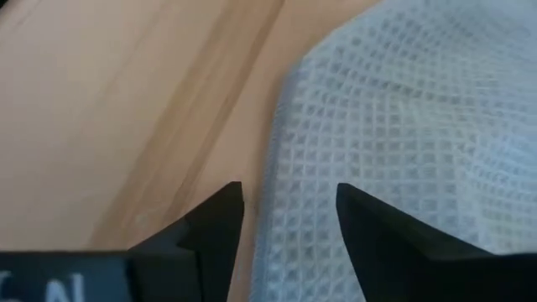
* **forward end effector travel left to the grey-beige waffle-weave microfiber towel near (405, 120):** 35 mm
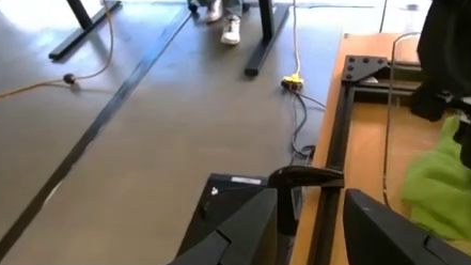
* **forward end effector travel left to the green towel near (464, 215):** 183 mm
